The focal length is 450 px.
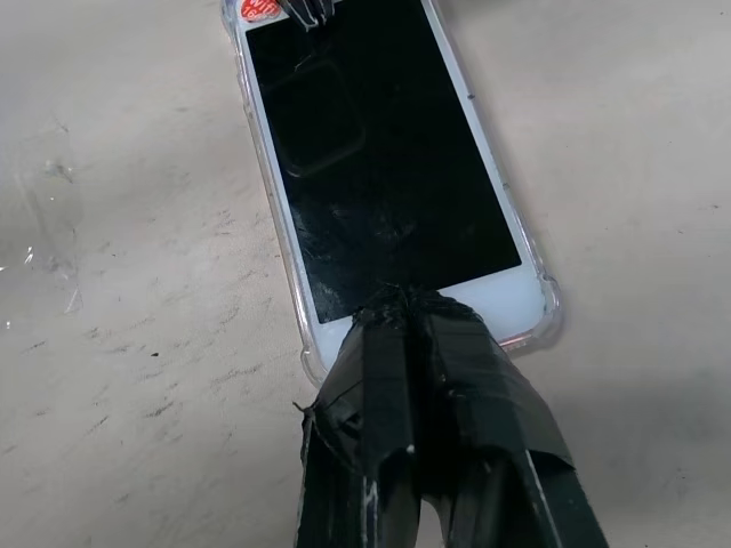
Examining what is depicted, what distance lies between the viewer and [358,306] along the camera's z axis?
0.349 feet

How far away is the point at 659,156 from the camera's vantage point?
0.358 ft

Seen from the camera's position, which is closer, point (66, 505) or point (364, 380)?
point (364, 380)

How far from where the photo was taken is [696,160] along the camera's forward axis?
0.107 m

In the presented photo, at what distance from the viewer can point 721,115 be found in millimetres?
109

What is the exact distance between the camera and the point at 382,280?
4.24 inches

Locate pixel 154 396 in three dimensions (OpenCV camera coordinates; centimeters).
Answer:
(-5.1, 3.1, 11.3)

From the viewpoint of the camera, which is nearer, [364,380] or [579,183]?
[364,380]

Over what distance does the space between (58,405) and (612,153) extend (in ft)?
0.505

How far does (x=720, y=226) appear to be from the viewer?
0.340 ft

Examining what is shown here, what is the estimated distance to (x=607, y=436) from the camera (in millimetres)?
97

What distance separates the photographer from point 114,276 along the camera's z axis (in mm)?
122

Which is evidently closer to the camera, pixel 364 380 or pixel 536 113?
pixel 364 380

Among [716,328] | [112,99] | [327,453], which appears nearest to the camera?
[327,453]

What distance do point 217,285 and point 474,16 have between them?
0.334 feet

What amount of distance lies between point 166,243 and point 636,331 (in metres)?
0.119

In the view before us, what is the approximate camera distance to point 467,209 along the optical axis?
11.0 centimetres

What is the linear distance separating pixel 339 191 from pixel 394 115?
0.025 metres

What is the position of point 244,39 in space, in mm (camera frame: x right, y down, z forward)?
(-33, -68, 130)

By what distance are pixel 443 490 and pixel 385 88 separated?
0.098 m

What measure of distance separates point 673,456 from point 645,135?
7.5cm

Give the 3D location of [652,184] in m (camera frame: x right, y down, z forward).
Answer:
(0.071, -0.021, 0.108)

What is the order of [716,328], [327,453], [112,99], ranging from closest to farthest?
[327,453], [716,328], [112,99]
